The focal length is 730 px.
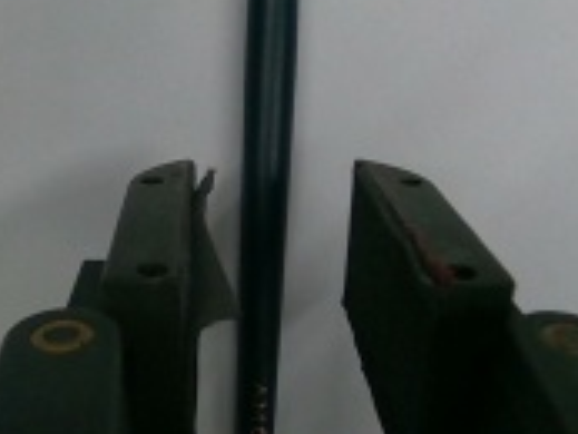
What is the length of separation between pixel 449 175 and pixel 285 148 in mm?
28

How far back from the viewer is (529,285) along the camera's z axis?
5.04 inches

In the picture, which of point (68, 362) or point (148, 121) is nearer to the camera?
point (68, 362)

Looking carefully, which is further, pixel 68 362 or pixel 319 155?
pixel 319 155

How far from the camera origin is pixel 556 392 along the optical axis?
2.56 inches

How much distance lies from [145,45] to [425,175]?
5.1 centimetres

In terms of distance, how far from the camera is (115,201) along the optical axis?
115 millimetres

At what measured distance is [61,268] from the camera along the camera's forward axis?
11.5 cm

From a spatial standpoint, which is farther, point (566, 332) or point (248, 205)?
point (248, 205)

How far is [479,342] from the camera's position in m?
0.07

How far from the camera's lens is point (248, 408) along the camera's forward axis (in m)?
0.12

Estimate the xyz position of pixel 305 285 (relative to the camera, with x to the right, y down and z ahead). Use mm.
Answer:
(2, 11, 121)

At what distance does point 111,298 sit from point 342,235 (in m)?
0.06

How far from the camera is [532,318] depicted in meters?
0.08

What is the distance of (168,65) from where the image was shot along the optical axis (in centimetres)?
11.6

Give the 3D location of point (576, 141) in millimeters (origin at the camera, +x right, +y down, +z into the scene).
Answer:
(48, -13, 128)

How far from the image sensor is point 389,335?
8.5cm

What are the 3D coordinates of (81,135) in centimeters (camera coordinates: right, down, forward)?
(-3.4, -1.3, 11.4)

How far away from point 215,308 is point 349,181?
0.03 m

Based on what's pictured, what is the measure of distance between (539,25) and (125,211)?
8.0 centimetres
